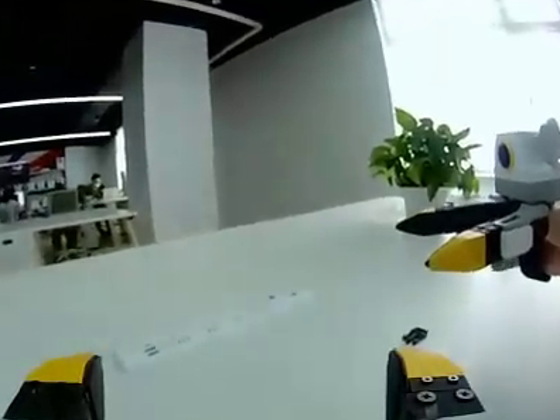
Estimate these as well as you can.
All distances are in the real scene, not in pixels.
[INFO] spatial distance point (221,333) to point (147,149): 2.44 m
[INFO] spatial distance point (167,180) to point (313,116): 1.46 m
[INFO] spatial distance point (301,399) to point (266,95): 3.12 m
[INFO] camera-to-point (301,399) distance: 0.21 m
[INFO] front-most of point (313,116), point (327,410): point (327,410)
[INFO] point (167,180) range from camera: 2.56 m
